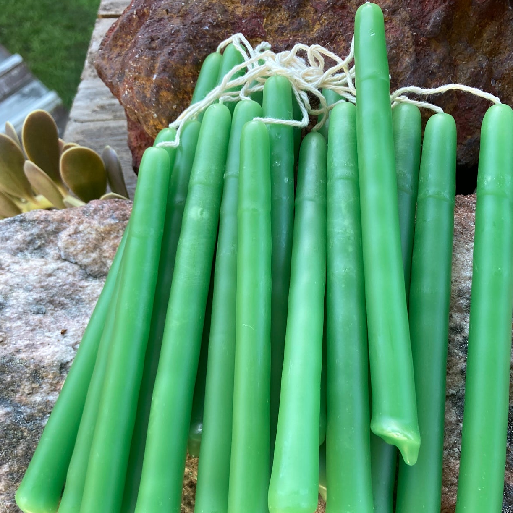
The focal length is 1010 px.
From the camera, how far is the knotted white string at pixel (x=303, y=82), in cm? 30.2 cm
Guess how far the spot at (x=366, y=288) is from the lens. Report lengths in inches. 10.2 in
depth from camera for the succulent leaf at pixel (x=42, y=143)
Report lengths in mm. 416 mm
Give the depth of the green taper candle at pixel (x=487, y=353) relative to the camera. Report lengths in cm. 26.1 cm
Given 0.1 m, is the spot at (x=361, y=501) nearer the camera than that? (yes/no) no
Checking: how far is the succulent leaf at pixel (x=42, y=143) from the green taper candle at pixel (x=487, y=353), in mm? 233 mm
